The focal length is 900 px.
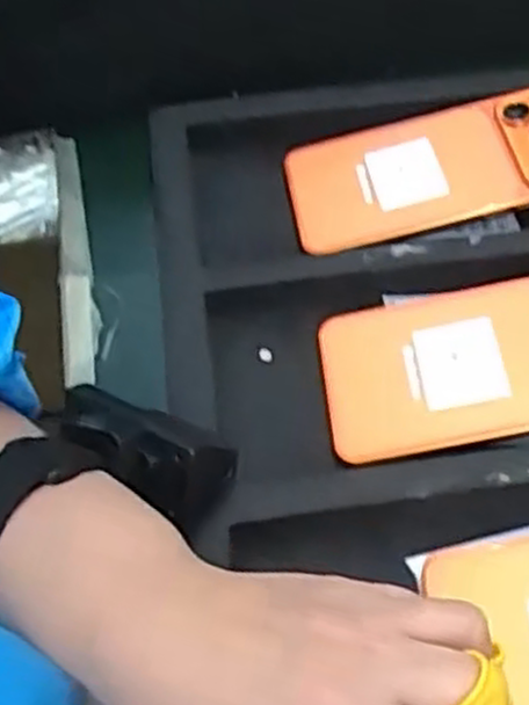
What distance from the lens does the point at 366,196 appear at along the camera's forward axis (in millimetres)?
461

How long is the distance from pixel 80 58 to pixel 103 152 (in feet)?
0.176

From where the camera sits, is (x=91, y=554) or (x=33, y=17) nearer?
(x=91, y=554)

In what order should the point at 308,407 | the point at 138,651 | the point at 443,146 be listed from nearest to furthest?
the point at 138,651 → the point at 308,407 → the point at 443,146

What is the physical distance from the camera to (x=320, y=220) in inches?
18.01

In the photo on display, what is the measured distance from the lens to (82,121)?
0.521 meters

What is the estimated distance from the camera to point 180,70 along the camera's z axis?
0.509 metres

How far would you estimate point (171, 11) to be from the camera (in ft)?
1.619

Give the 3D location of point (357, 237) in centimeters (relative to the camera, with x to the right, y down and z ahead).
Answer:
(4.7, -5.8, 44.9)

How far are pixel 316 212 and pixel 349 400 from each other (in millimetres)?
114

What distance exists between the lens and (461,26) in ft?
1.676

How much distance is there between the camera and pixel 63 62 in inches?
19.87

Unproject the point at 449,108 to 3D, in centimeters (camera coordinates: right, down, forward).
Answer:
(10.2, -13.4, 48.3)

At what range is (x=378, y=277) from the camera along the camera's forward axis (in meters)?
0.431

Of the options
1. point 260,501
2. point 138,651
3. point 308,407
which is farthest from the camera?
point 308,407

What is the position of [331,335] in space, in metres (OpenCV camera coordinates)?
(0.031, -0.008, 0.421)

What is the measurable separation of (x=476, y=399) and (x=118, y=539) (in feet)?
0.559

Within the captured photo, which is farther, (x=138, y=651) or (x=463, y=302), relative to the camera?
(x=463, y=302)

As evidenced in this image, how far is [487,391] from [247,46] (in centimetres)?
24.9

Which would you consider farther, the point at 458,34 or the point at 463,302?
the point at 458,34

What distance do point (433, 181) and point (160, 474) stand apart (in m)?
0.217

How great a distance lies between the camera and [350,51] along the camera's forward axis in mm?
511

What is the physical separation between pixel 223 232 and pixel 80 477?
7.16 inches
